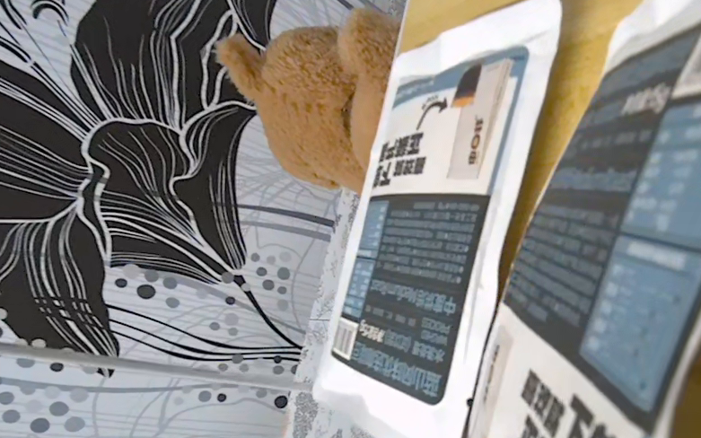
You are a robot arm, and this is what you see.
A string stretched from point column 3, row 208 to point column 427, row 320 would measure 59.3 cm.
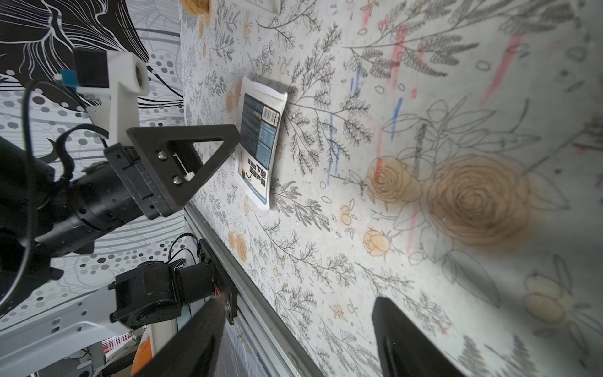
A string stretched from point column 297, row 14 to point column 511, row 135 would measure 17.1 cm.
